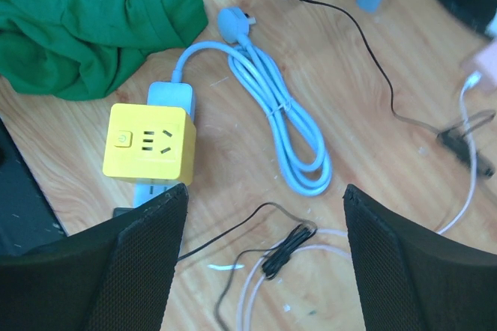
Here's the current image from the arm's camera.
- Seen by the camera, which item is not farther left, the pink socket block seen at (496, 61) or the yellow cube socket seen at (151, 134)?
= the pink socket block
- On the horizontal interval spanning the centers of the pink socket block seen at (496, 61) and the yellow cube socket seen at (151, 134), which end, right or left, is the yellow cube socket seen at (151, 134) at?
= left
- Stitching this image onto the right end of a panorama, would the green cloth seen at (65, 29) sit nearer the stitch line than the far edge?
= yes
